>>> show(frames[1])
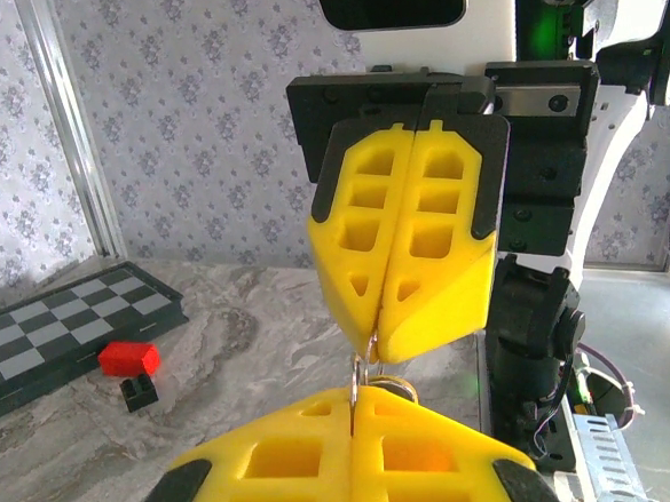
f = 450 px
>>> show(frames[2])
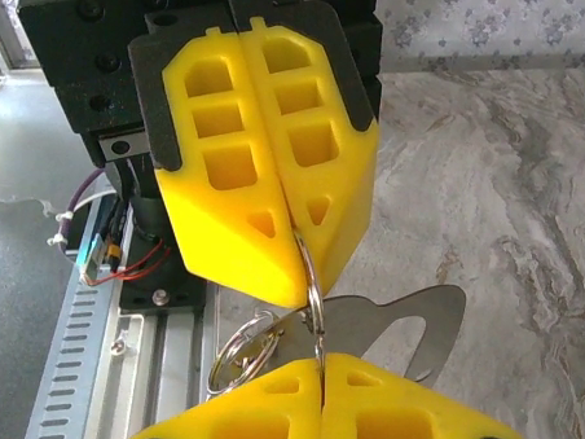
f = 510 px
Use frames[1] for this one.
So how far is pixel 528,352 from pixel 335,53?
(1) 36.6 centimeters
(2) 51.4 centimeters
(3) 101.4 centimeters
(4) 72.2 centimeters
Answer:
(2) 51.4 centimeters
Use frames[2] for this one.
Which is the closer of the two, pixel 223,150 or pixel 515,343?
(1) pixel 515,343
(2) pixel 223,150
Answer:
(2) pixel 223,150
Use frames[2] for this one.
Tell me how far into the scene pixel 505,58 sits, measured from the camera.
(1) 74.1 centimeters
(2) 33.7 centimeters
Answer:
(1) 74.1 centimeters
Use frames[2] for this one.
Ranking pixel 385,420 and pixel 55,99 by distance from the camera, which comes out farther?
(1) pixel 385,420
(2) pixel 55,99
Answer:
(2) pixel 55,99
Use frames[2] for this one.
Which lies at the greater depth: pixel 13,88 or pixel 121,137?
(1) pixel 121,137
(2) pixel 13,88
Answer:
(2) pixel 13,88
